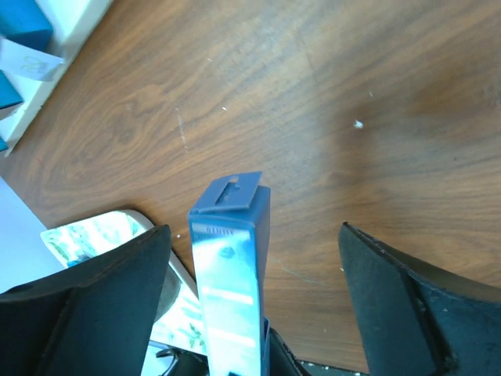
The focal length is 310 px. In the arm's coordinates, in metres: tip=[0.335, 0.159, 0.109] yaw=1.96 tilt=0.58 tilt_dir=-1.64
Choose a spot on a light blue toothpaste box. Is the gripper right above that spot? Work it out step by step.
Light blue toothpaste box: at (228, 218)
Going straight down, the gripper lands at: (253, 229)
Gap right in the picture ≈ -0.003 m
Gap up in the picture ≈ 0.016 m
Picture right, in the arm's axes = (cos(yaw), sin(yaw)) = (cos(1.96), sin(1.96)) = (-0.379, 0.925)
Picture up, in the arm's axes = (-sin(yaw), cos(yaw)) = (-0.925, -0.379)
Move = gap right · picture right + gap up · picture up = -0.003 · (-0.379, 0.925) + 0.016 · (-0.925, -0.379) = (-0.014, -0.009) m
Goal = tip + move = (0.335, 0.159) + (-0.014, -0.009) = (0.321, 0.150) m
Distance to move = √((-0.014)² + (-0.009)²) = 0.017 m
Lined up (within 0.02 m)? 0.017 < 0.02, so yes
